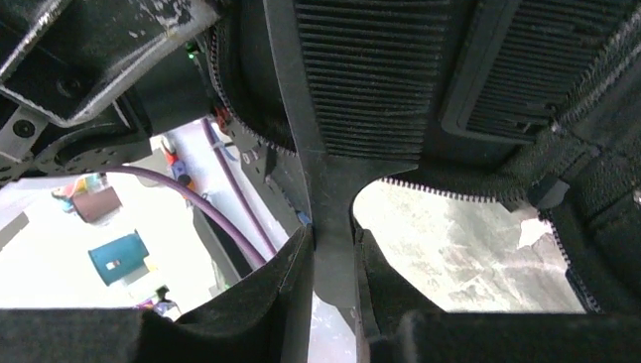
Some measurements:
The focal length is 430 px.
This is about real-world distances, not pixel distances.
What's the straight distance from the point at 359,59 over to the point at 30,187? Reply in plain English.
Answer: They're about 31.0 centimetres apart.
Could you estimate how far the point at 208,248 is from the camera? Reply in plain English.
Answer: It's roughly 68.8 centimetres from the lens.
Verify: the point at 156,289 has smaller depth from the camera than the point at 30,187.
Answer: No.
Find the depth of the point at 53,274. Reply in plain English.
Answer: It's 260.8 centimetres away.
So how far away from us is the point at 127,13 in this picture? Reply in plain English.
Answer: About 10.8 centimetres from the camera.
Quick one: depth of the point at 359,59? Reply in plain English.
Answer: 8.8 centimetres from the camera.
